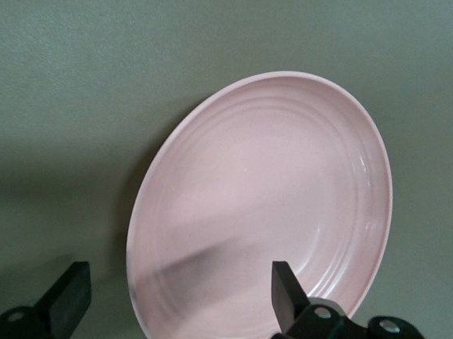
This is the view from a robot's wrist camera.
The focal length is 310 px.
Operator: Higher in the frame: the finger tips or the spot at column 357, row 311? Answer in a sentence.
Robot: The finger tips are higher in the frame.
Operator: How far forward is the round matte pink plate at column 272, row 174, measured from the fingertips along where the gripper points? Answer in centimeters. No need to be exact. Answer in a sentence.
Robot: The approach-axis offset between the TCP and the round matte pink plate at column 272, row 174 is 5 cm.
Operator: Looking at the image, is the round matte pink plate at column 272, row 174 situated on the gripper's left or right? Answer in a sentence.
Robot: To reach the round matte pink plate at column 272, row 174, the hand has to go right.
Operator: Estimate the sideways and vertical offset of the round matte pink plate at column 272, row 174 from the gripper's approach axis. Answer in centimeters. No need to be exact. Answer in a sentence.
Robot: It's 6 cm right and 4 cm up in the gripper's frame.
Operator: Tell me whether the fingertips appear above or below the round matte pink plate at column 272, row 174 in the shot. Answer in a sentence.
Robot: In the shot, the fingertips are below the round matte pink plate at column 272, row 174.
